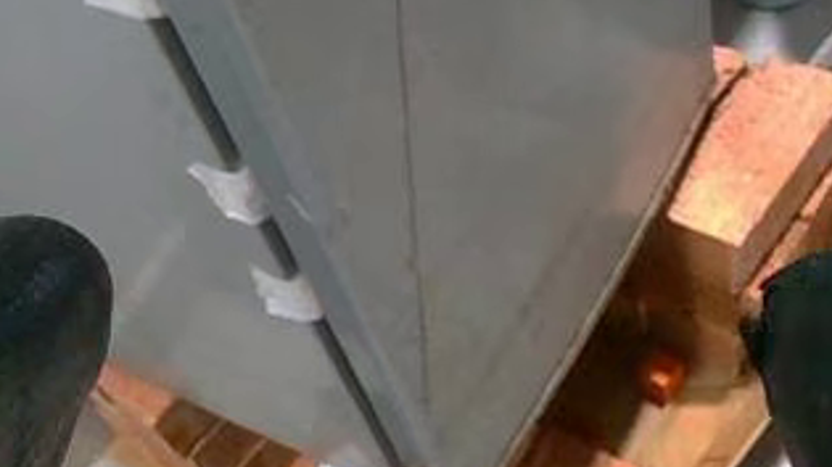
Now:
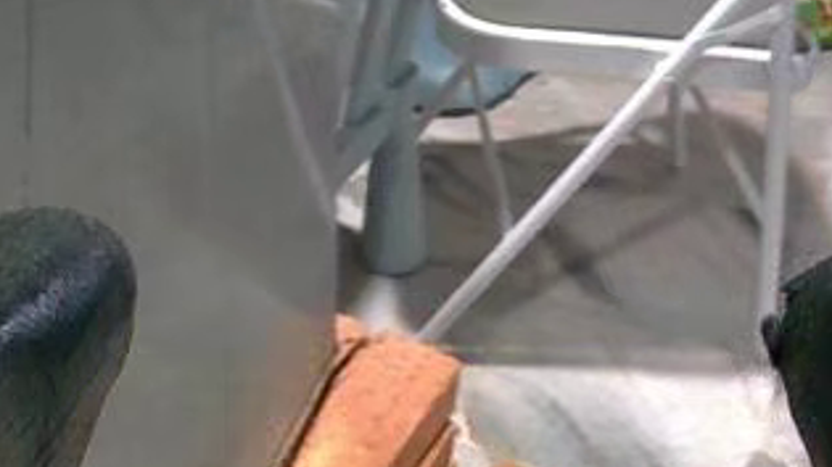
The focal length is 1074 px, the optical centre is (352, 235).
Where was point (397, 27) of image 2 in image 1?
out of view
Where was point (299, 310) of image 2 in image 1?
[671, 47]
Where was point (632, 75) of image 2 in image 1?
out of view
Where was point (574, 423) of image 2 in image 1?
out of view
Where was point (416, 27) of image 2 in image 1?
out of view
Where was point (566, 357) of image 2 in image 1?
out of view
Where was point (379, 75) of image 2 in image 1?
out of view
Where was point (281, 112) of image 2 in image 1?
out of view
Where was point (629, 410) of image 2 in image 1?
out of view
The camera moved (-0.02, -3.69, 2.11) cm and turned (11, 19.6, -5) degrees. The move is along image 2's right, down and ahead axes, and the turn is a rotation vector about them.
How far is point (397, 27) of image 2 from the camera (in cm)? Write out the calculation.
Match in image 1: out of view, so can't triangulate
Depth by eye ≈ 107.0 cm
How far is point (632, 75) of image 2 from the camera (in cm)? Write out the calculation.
Match in image 1: out of view, so can't triangulate
Depth by eye ≈ 100.9 cm
